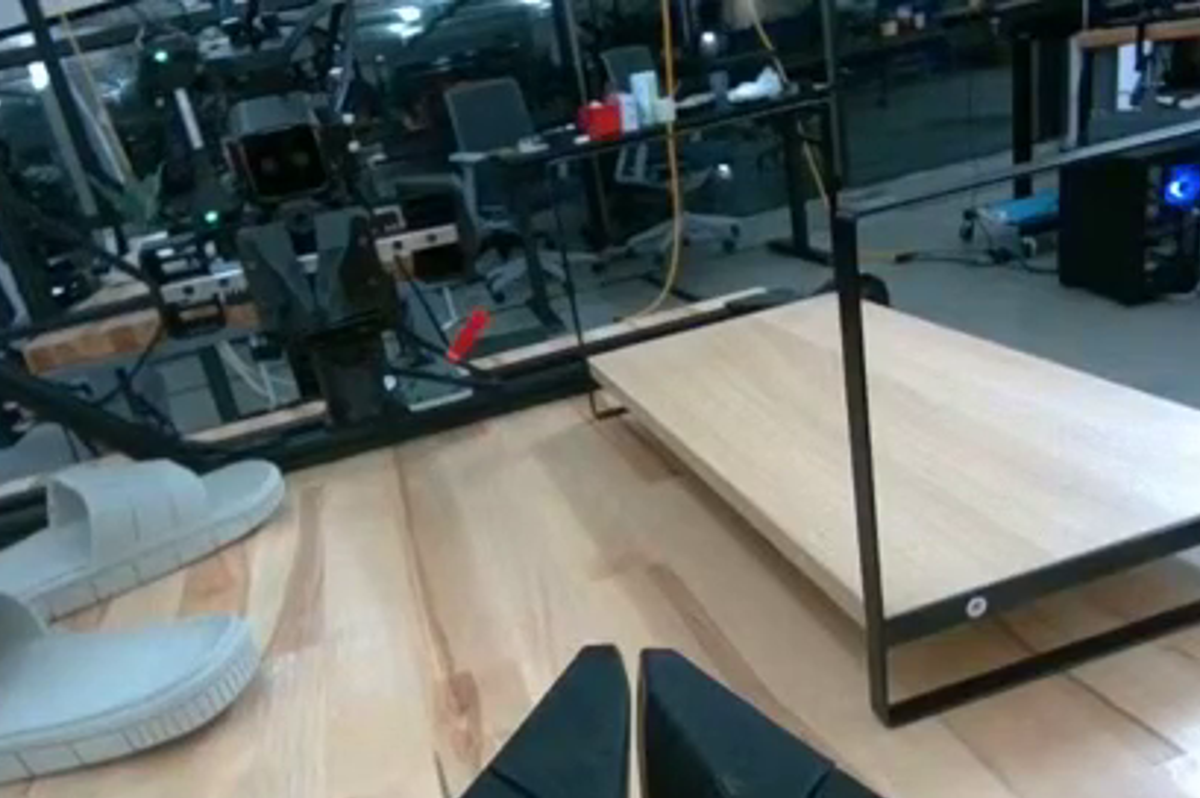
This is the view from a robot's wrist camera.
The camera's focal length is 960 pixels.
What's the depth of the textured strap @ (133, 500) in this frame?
58.5 cm
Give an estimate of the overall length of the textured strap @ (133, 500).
10.2 cm
